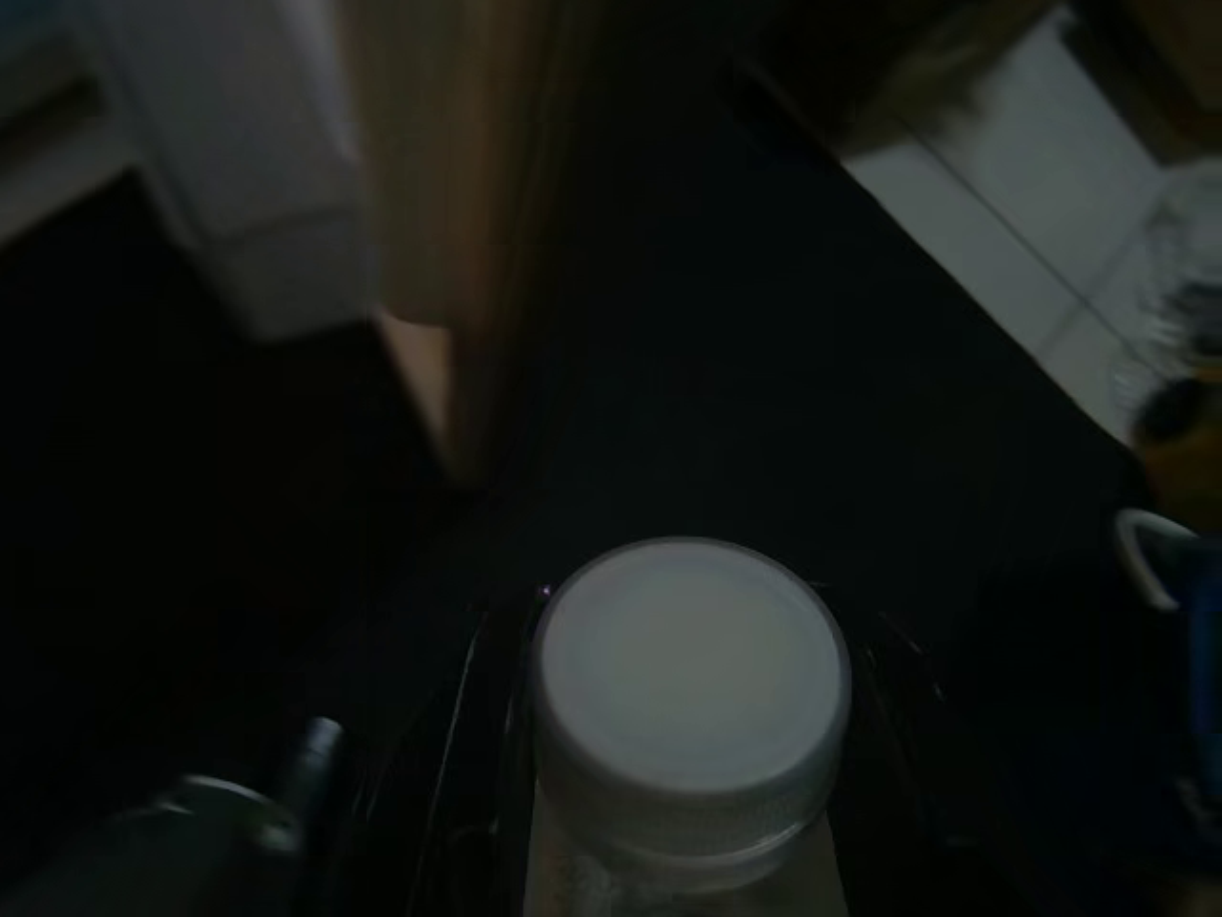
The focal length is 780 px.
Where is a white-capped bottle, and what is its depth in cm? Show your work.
Pixel: (694, 698)
Edge pixels: (535, 717), (848, 717)
Apparent size = 848 - 535 = 313 px
Real size ~ 3.1 cm
Depth = focal length * real size / apparent size = 780 * 3.1 / 313 = 7.7 cm
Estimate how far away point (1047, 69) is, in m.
0.917
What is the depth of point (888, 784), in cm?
7.4
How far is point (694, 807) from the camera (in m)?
0.071
